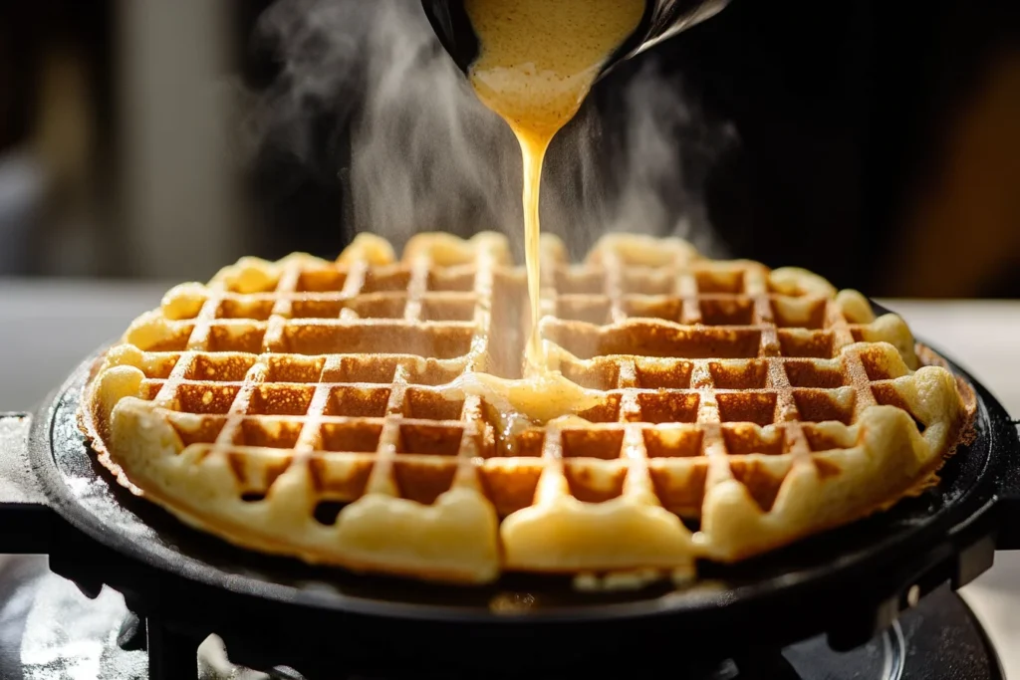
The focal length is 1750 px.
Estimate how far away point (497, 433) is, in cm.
36.7
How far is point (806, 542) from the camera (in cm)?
32.4
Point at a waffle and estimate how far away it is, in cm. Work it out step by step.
Position in the image: (491, 471)
Edges: (87, 404), (968, 416)
Size in pixels = √((968 - 87)² + (416 - 404)²) = 881 px
Actual size ≈ 18.5 cm
Distance = focal length × actual size / size in pixels = 1750 × 18.5 / 881 = 36.7 cm
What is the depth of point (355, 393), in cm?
37.3
